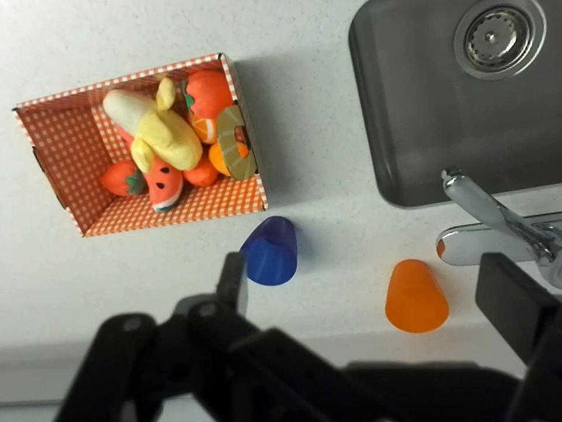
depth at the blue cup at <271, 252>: 624 millimetres
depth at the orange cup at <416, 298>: 539 millimetres
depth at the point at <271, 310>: 703 millimetres
